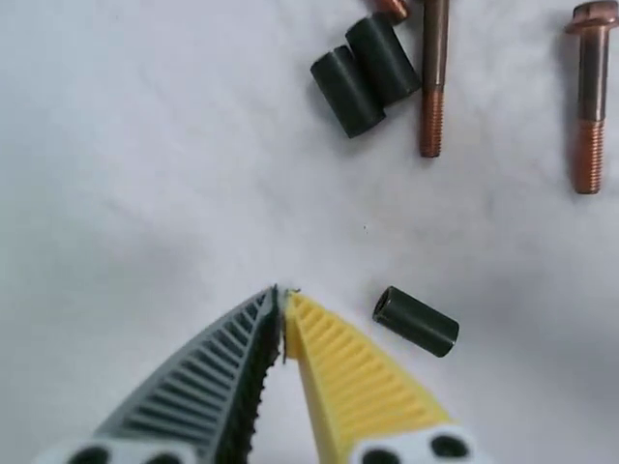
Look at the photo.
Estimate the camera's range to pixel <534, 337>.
0.197 meters
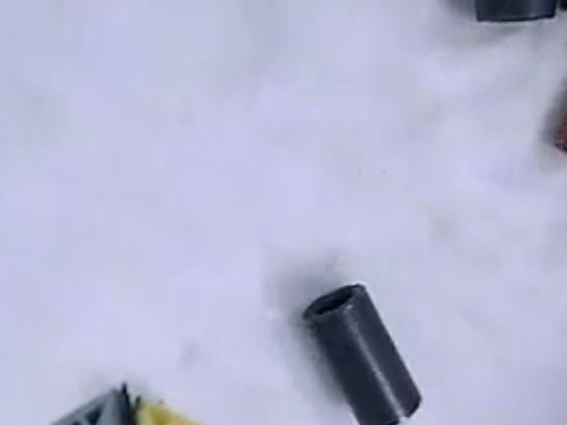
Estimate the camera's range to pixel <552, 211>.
0.236 meters
